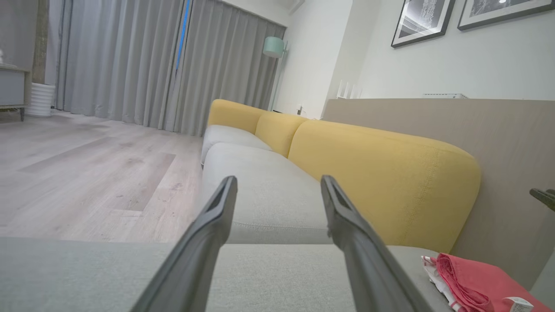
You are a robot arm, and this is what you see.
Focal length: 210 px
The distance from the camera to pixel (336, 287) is 12.6 inches.
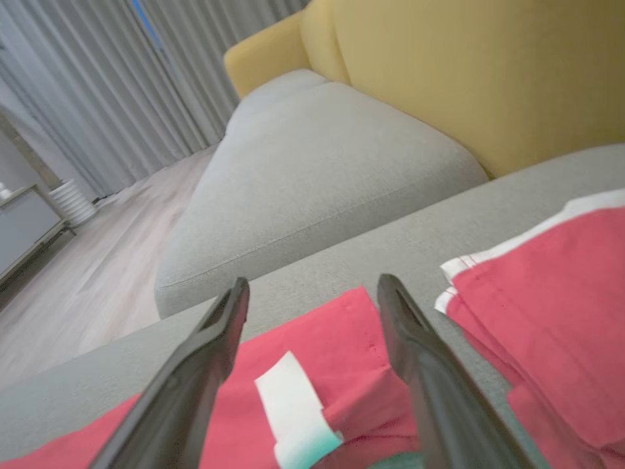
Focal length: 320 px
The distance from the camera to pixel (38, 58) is 114.6 inches.
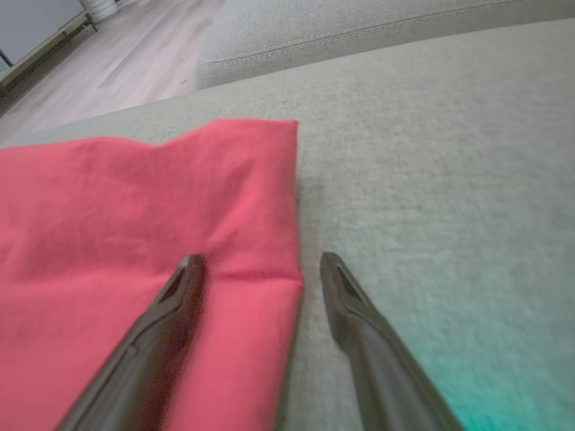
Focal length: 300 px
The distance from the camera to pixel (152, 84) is 50.6 inches.
